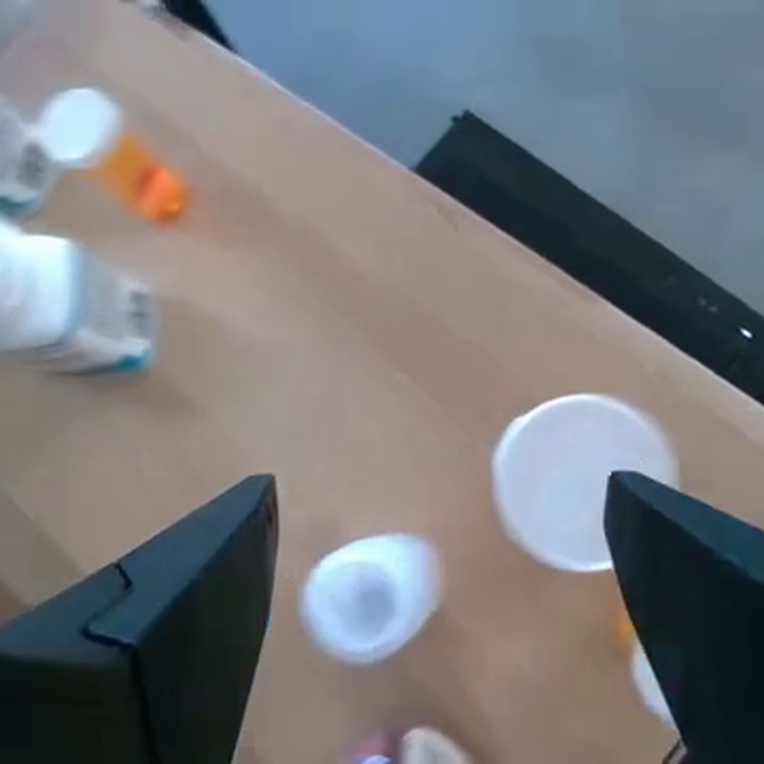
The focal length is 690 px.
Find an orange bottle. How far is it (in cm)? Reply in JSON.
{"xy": [88, 139], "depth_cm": 23.0}
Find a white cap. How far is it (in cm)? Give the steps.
Position in the image: (582, 438)
Edge pixels: (522, 544), (629, 408)
Size in the image = sqrt((629 - 522)^2 + (544 - 408)^2) = 173 px
True size: about 4.5 cm
Depth = focal length * true size / size in the image = 690 * 4.5 / 173 = 17.9 cm
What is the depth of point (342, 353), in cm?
26.5
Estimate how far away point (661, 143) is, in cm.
124.7
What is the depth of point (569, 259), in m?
0.78
